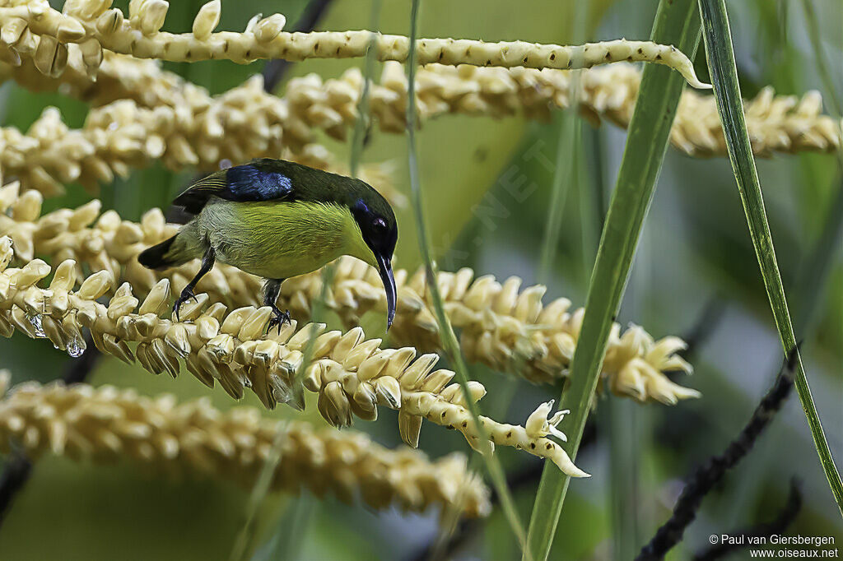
Question: What is the depth value of the small bird?
Answer: 27cm

